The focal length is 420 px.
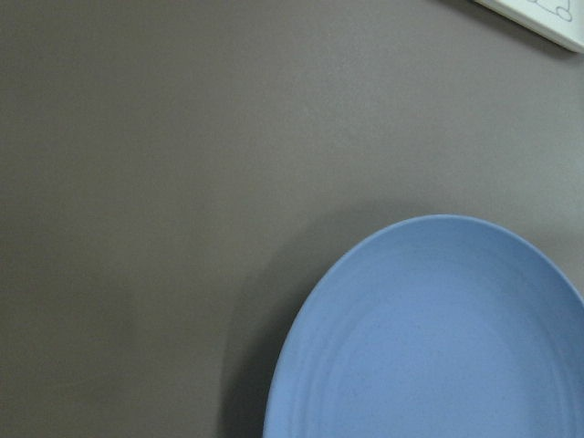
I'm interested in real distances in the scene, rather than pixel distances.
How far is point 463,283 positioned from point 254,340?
5.23 inches

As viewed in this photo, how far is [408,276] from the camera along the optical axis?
0.797 feet

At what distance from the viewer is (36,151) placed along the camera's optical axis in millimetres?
197

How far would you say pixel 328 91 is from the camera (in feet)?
0.861

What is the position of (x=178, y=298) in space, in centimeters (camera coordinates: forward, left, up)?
(20.4, 5.5, -3.7)

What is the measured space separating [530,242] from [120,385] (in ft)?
0.880

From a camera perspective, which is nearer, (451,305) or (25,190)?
(25,190)

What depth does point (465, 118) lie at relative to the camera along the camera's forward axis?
29.8 cm

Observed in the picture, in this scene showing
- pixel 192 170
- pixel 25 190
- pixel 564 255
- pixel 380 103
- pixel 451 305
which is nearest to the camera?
pixel 25 190

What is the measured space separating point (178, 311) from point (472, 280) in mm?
174

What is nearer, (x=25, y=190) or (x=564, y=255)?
(x=25, y=190)

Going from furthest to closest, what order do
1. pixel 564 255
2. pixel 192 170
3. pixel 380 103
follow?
pixel 564 255 > pixel 380 103 > pixel 192 170

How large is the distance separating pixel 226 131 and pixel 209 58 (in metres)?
0.044

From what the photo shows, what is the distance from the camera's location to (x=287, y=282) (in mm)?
225

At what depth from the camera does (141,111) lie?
21.9cm

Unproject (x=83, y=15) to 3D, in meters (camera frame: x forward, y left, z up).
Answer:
(0.219, 0.108, 0.107)

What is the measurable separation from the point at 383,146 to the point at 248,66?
96mm

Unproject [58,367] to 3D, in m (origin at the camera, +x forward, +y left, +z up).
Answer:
(0.181, 0.100, -0.062)

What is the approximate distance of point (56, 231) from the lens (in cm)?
19.2

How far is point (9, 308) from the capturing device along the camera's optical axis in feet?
0.588

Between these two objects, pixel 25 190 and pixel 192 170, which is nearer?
pixel 25 190

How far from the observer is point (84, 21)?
219 mm

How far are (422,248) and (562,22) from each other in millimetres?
275
